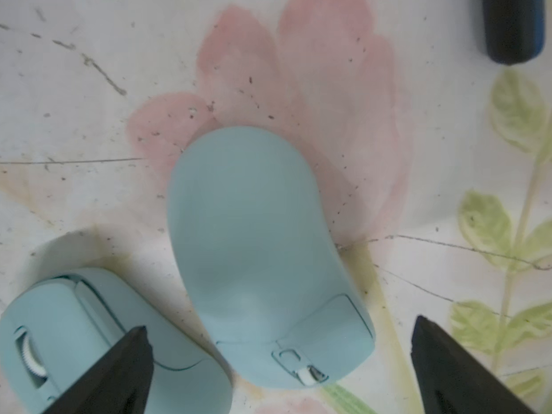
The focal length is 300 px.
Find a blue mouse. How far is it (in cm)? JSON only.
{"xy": [277, 303], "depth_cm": 9.6}
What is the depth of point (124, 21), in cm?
10.4
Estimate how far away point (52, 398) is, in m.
0.114
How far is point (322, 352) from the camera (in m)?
0.105
